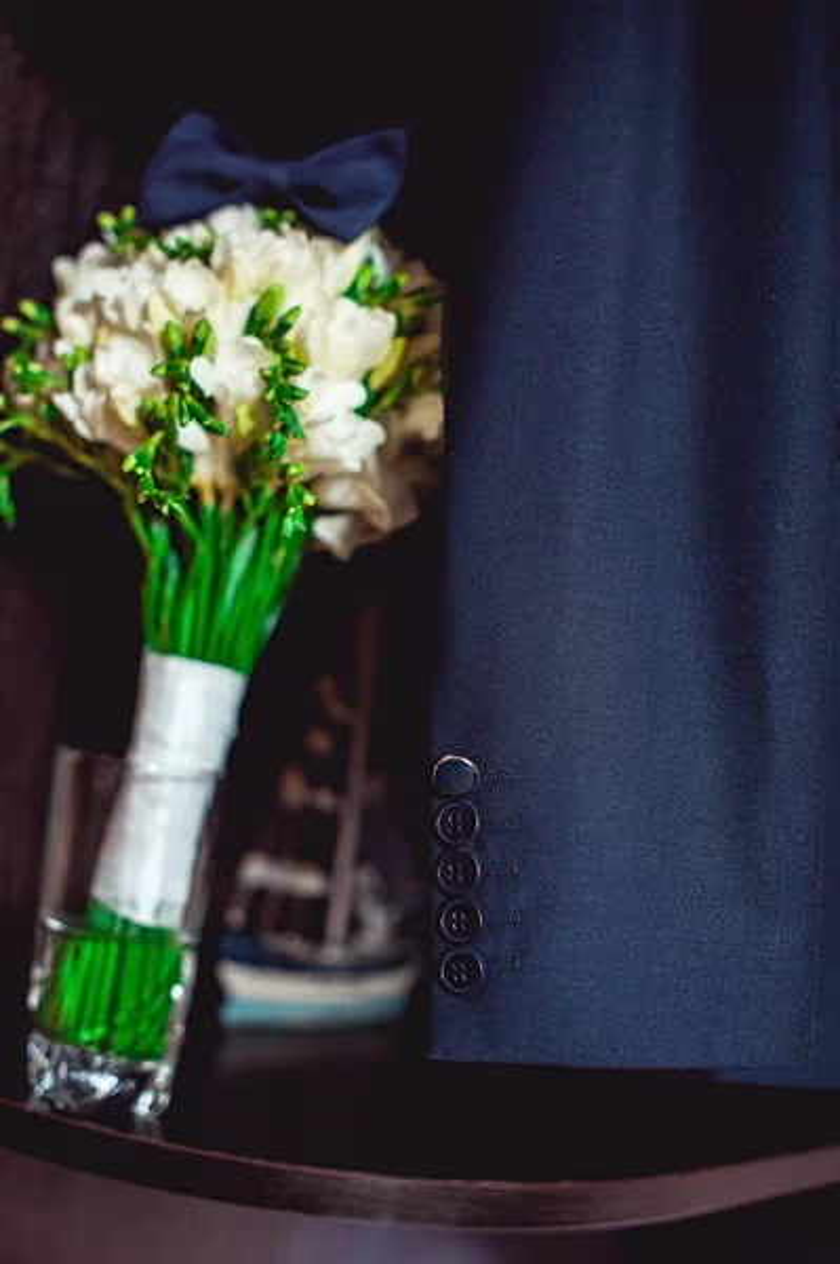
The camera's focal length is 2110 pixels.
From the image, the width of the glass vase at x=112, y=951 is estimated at 6.9 cm.
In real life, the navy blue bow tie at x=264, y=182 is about 11.9 cm long.
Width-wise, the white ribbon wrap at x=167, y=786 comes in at 3.9 cm.
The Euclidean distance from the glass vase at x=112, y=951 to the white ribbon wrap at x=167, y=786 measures 7.5 cm.
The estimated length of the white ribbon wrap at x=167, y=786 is 11.8 cm.
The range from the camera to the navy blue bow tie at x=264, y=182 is 98.8 cm.
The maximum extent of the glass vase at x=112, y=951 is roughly 15.0 cm.
